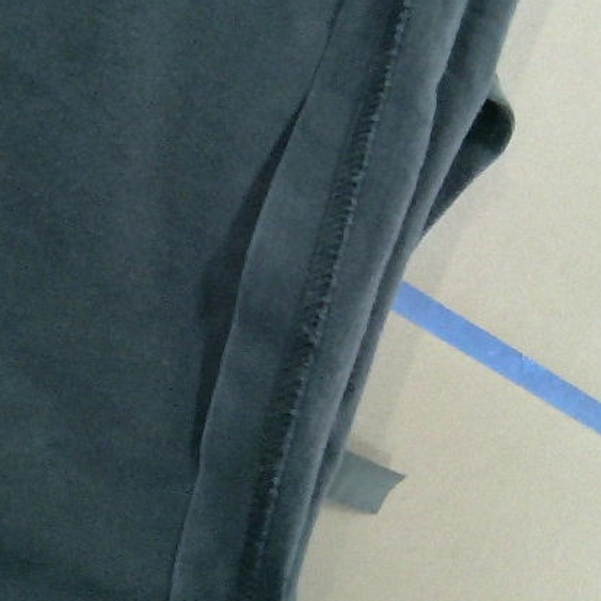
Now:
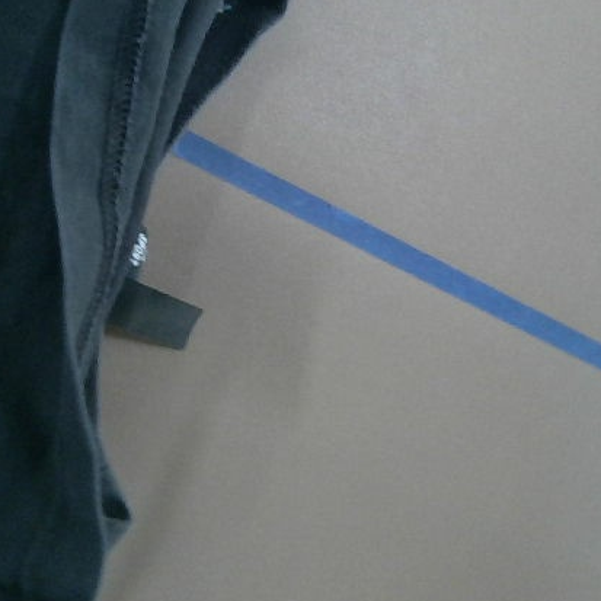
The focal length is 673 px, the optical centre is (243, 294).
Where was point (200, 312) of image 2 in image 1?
[399, 477]
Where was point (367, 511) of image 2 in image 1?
out of view
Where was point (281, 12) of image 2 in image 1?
[498, 152]
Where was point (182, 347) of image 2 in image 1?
[377, 511]
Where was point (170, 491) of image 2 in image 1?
out of view
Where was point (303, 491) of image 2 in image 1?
out of view
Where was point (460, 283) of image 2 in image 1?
out of view
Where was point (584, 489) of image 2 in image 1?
out of view
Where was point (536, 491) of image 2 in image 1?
out of view
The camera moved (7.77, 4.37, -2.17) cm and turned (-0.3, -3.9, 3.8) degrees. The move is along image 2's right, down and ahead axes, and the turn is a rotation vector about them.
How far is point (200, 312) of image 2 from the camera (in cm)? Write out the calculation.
In image 1: (399, 477)
Lens distortion: small
Without the rotation = (399, 477) rotated by (0.3, 3.9, -3.8) degrees = (460, 464)
Disparity in x = 460 - 200 = 260 px
Pixels from centre = 460 - 243 = 217 px
Depth = (focal length * move right - pixels from centre * move ahead) / disparity = (673 * 7.77 - 217 * (-2.17)) / 260 = (5229.21 - (-470.89)) / 260 = 5700.1 / 260 = 21.9 cm
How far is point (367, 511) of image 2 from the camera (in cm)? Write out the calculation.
In image 1: out of view, so can't triangulate
Depth by eye ~ 23.5 cm
